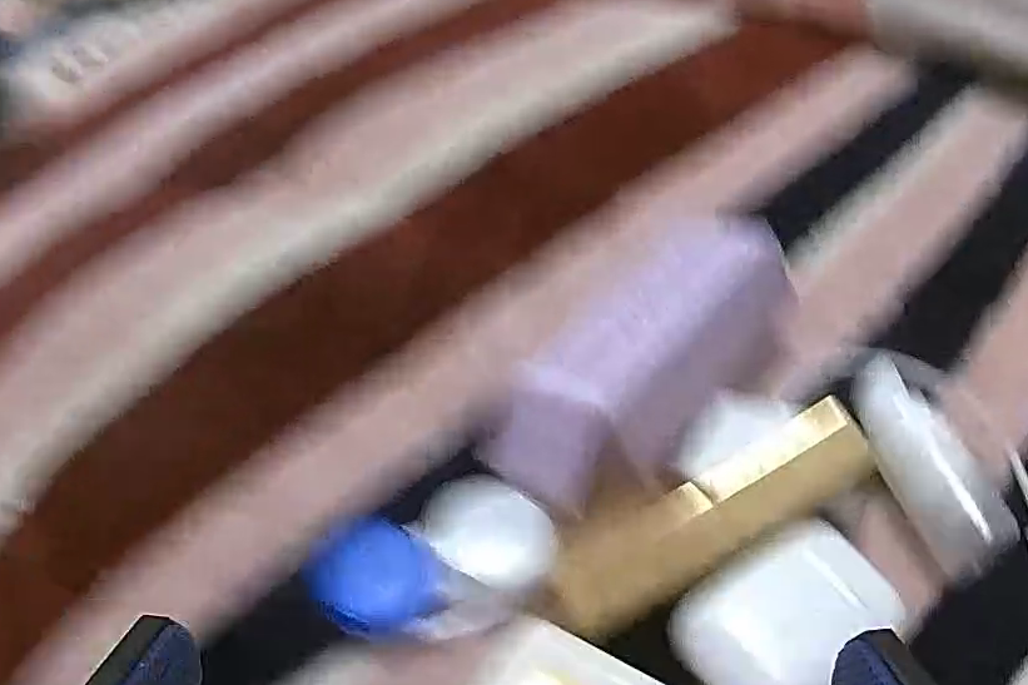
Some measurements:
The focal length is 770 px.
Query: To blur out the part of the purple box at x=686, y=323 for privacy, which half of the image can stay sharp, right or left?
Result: left
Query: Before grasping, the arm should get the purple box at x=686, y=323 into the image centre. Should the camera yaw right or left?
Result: right
